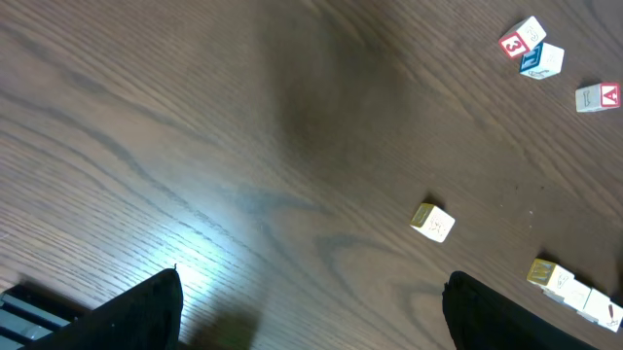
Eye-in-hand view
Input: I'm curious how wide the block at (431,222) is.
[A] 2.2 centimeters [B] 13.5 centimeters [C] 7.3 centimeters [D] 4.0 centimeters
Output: [D]
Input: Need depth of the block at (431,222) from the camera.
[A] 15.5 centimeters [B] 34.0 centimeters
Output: [B]
